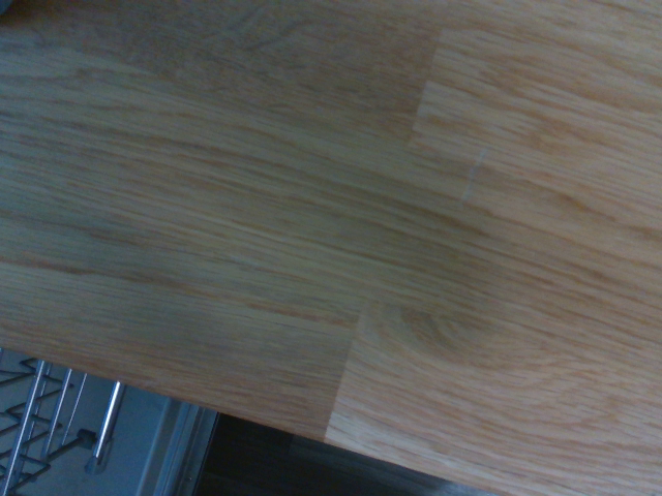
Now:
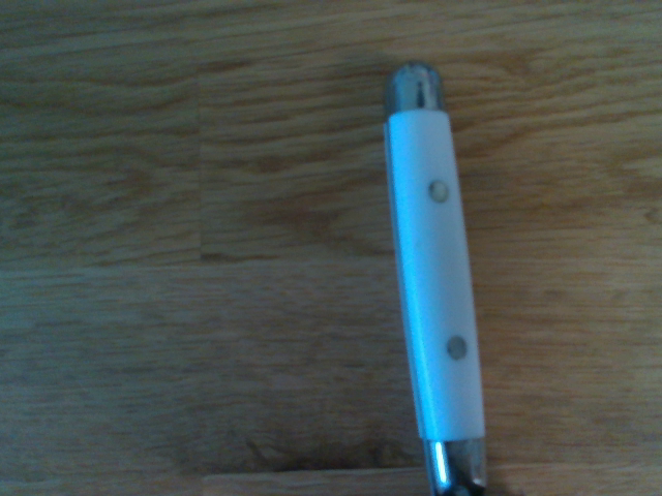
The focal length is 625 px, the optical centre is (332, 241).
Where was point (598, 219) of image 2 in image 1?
out of view
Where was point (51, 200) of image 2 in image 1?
out of view
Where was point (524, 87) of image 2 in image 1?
out of view
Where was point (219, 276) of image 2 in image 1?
out of view
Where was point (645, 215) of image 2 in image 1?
out of view
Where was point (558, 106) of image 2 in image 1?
out of view
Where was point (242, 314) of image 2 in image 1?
out of view
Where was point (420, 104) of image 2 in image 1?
out of view
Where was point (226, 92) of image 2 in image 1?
out of view
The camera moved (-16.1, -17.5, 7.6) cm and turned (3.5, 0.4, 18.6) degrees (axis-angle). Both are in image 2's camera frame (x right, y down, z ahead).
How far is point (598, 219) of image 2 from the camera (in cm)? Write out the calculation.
Match in image 1: out of view, so can't triangulate
Estimated depth: about 15.3 cm
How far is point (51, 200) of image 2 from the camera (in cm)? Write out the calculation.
Match in image 1: out of view, so can't triangulate
Estimated depth: about 15.6 cm
